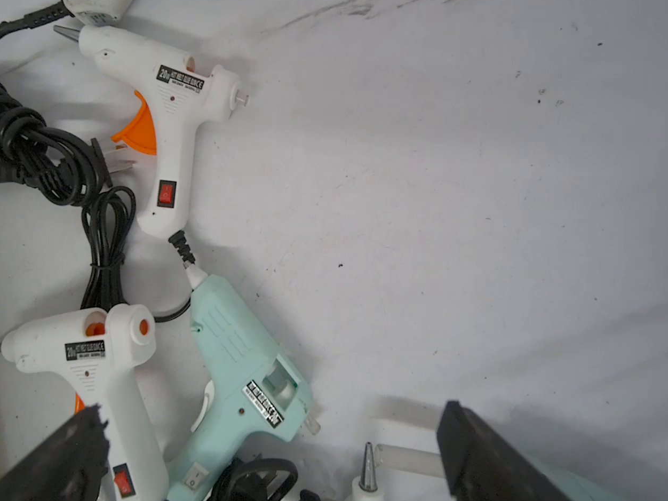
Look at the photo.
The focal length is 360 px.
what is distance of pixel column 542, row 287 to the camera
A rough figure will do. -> Roughly 253 millimeters
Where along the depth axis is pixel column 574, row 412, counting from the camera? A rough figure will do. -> Roughly 258 millimeters
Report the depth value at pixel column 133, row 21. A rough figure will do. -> Roughly 214 millimeters
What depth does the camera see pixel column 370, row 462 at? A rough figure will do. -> Roughly 234 millimeters
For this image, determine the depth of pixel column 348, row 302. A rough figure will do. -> Roughly 236 millimeters
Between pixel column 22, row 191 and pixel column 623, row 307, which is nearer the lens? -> Pixel column 22, row 191
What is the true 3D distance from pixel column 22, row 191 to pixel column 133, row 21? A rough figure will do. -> Roughly 130 millimeters
